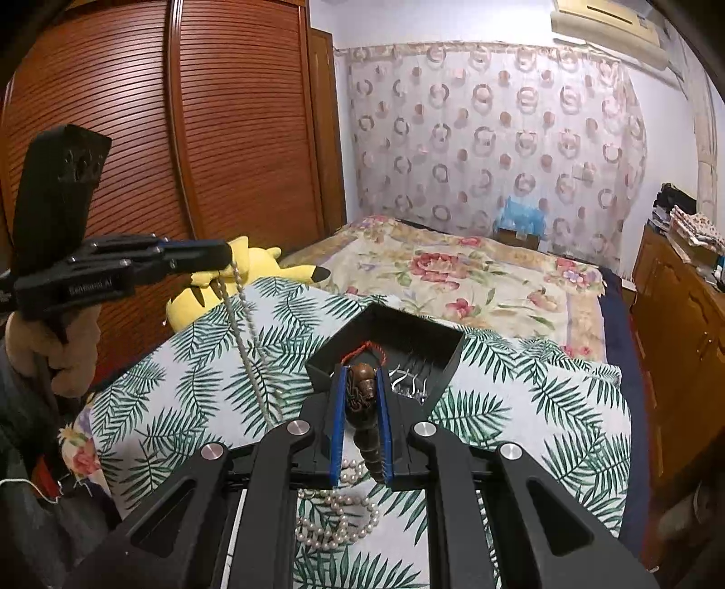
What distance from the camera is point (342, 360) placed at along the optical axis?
33.6 cm

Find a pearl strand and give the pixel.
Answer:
(241, 346)

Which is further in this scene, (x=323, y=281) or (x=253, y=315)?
(x=323, y=281)

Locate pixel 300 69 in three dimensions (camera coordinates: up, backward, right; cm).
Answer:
(116.0, -98.0, -29.9)

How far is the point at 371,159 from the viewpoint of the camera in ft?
6.945

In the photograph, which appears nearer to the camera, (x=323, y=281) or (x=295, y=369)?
(x=295, y=369)

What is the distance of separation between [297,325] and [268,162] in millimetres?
975

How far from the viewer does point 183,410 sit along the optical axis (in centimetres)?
29.5

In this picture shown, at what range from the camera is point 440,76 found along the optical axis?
1443mm

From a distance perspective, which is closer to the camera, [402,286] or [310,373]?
[310,373]

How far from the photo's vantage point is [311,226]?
1441 millimetres

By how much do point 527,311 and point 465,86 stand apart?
1.654 meters

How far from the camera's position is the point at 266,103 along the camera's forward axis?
934mm

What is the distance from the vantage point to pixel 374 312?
35.9cm

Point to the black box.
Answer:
[449, 363]

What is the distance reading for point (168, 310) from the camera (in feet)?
2.240

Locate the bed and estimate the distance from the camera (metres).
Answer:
[567, 408], 0.246 metres

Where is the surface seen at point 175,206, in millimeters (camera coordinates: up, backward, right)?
(363, -813, -680)

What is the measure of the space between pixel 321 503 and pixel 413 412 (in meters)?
0.191

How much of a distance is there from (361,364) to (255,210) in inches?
45.94
